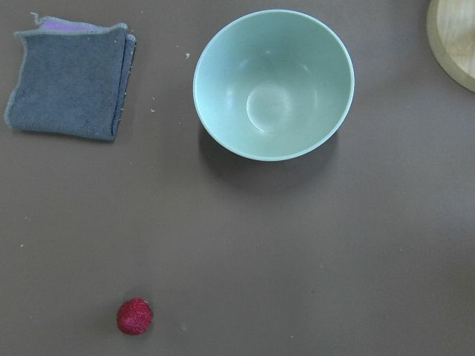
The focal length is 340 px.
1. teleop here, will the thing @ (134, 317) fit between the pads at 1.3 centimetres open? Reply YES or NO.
NO.
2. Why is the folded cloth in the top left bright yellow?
The folded cloth is not yellow; it is a dark greyish blue.
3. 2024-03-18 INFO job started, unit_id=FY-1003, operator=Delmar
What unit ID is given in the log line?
The unit ID in the log line is FY-1003.
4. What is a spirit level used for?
A spirit level is used to check whether a surface is perfectly horizontal or vertical.
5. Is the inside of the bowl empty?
Yes, it is empty.
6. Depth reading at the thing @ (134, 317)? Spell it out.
Thirty centimetres.
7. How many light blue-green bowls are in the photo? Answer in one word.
One
